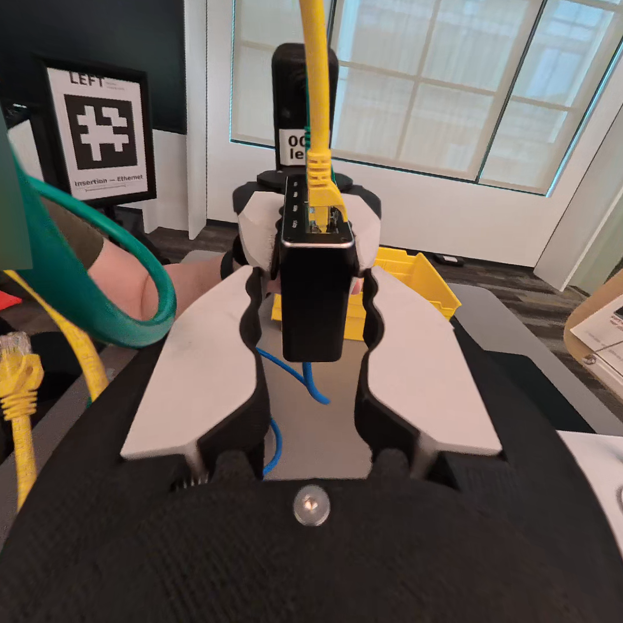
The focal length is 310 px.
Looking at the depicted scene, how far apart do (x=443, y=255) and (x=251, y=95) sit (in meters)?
2.260

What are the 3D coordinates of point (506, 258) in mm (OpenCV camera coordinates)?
(2000, -565, 3135)

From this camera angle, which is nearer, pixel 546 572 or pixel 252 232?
pixel 546 572

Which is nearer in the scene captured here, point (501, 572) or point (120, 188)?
point (501, 572)

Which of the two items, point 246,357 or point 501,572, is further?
point 246,357

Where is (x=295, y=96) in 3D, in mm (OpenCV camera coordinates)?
(-10, -150, 204)

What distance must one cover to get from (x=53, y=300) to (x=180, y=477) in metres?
0.040

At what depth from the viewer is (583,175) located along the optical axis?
2705 mm

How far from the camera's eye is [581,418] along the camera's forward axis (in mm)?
467

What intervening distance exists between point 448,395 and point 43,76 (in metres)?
0.873

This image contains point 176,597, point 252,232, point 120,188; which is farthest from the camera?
point 120,188

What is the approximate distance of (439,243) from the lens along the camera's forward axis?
119.97 inches

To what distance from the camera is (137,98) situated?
28.82 inches

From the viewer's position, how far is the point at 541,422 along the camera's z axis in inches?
2.69

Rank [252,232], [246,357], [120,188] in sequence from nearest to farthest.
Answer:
[246,357] → [252,232] → [120,188]

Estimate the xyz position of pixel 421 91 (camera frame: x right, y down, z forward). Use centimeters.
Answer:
(91.3, -182.6, 241.9)

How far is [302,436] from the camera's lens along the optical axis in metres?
0.377

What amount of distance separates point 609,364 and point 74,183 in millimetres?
993

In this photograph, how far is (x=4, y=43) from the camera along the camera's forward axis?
1.081 metres

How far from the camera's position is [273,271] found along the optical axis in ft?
0.460

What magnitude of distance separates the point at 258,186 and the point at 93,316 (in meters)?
0.174

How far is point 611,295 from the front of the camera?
1.180 feet

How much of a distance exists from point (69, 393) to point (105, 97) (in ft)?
2.218
